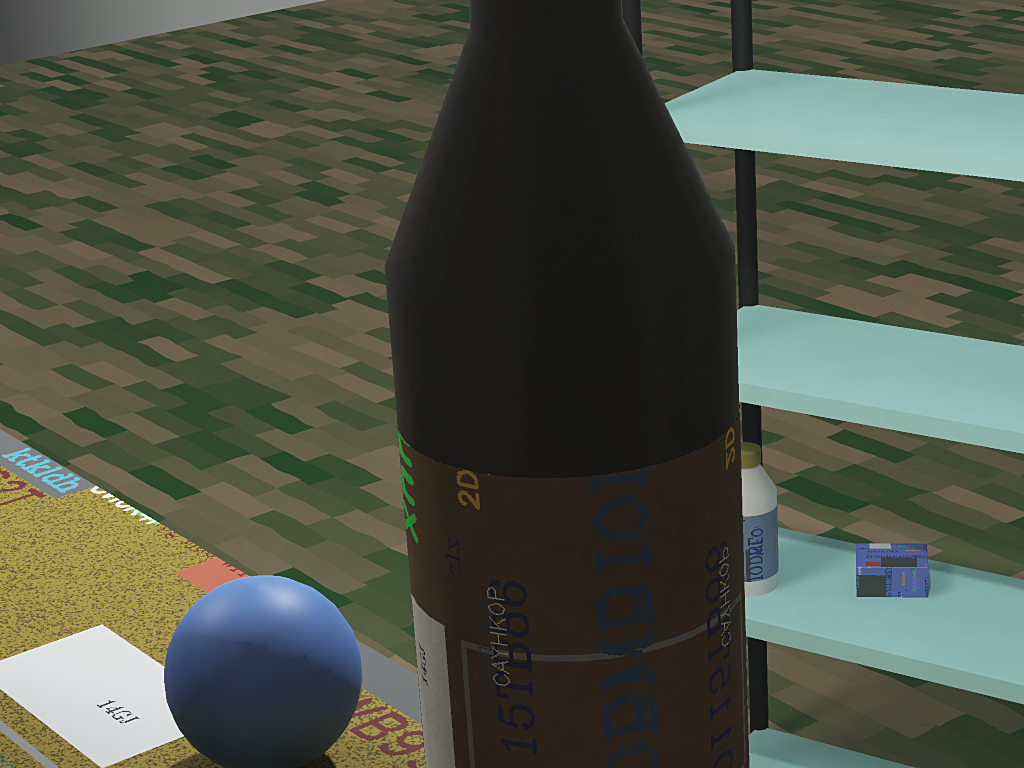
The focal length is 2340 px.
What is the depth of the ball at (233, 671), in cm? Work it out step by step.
Physical span ≈ 5.5 cm
Endpoints: (164, 671), (361, 671)
Span in pixels = 361 - 164 = 197 px
Distance = focal length × physical span / span in pixels = 2340 × 5.5 / 197 = 65.3 cm
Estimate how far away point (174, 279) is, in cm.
394.9
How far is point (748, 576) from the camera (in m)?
2.13
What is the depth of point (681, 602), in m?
0.50
